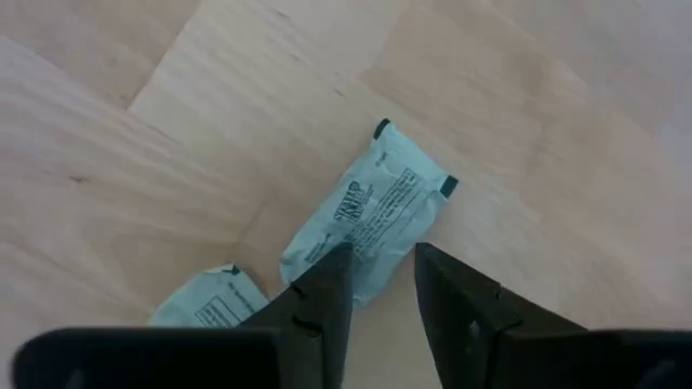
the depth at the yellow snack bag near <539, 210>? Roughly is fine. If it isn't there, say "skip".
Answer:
skip
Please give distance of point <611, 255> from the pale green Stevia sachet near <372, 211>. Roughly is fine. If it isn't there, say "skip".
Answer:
The real-world distance between point <611, 255> and the pale green Stevia sachet near <372, 211> is approximately 10 centimetres.
